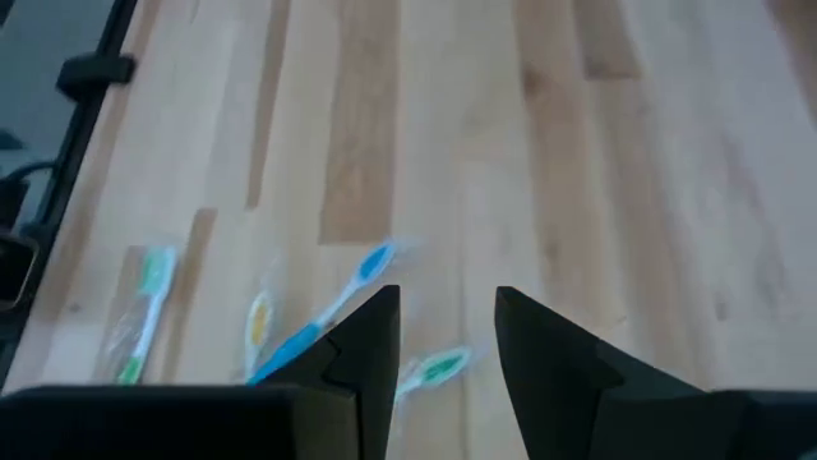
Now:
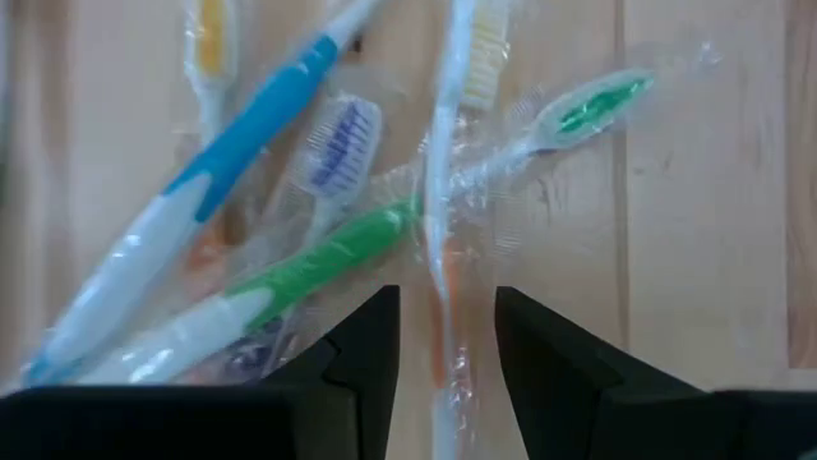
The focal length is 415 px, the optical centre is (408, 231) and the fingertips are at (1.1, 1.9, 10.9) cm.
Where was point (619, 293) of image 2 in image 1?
out of view
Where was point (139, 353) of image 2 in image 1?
out of view
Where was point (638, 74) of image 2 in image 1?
[466, 350]
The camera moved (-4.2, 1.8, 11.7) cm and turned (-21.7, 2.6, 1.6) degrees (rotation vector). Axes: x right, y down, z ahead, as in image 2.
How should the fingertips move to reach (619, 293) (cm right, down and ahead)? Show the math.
Match in image 1: out of view, so can't triangulate
Depth by eye ≈ 11.9 cm
Right of the camera = (x - centre x) × depth / focal length = (619 - 408) × 11.9 / 415 = 6.1 cm
Down from the camera = (y - centre y) × depth / focal length = (293 - 231) × 11.9 / 415 = 1.8 cm
From the fingertips = (right, down, depth) - fingertips = (6.1, 1.8, 11.9) - (1.1, 1.9, 10.9) = (5.0, -0.1, 1.0) cm
If I closed now, would that point be between the fingertips? no
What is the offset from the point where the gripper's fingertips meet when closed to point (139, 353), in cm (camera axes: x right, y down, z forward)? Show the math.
Match in image 1: out of view, so can't triangulate
Depth by eye ≈ 11.4 cm
Right of the camera = (x - centre x) × depth / focal length = (139 - 408) × 11.4 / 415 = -7.4 cm
Down from the camera = (y - centre y) × depth / focal length = (353 - 231) × 11.4 / 415 = 3.4 cm
From the fingertips = (right, down, depth) - fingertips = (-7.4, 3.4, 11.4) - (1.1, 1.9, 10.9) = (-8.5, 1.5, 0.5) cm
If I closed now, would that point be between the fingertips? no
